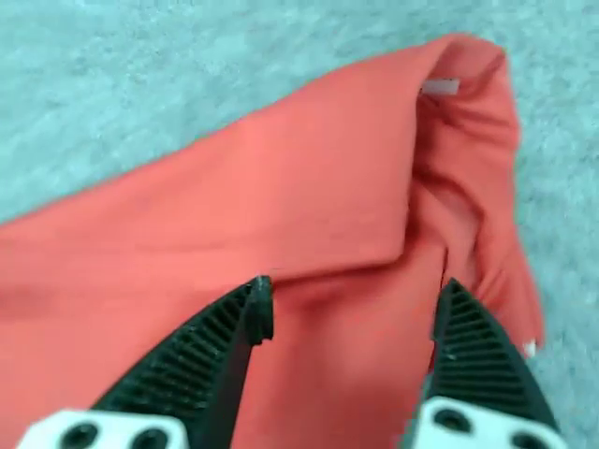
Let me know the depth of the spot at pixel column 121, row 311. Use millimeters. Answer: Somewhere near 167 millimeters.
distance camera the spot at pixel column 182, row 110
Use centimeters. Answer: It's about 18.4 centimeters away.
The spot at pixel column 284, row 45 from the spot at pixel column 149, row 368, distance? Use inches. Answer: About 5.8 inches apart.
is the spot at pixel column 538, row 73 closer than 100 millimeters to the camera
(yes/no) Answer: No.
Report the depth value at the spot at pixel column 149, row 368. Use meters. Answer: Its depth is about 0.090 meters.
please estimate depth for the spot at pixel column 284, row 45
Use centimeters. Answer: It's about 18.8 centimeters away.
